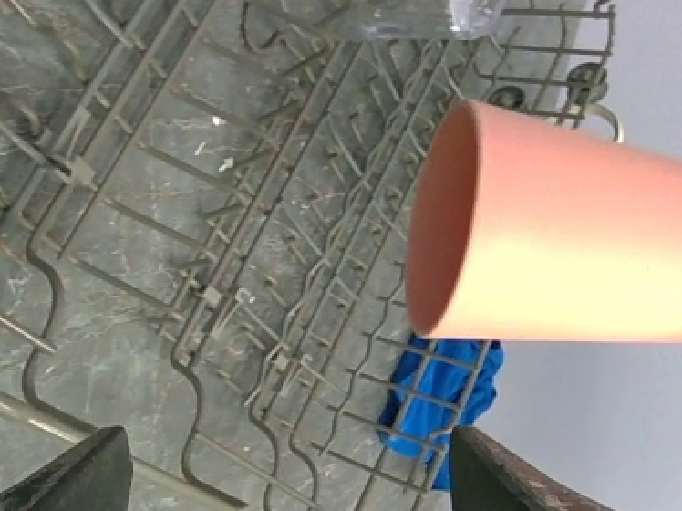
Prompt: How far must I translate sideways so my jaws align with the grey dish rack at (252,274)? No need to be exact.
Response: 2 cm to the left

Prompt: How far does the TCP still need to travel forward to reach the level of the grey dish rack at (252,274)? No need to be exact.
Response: ~20 cm

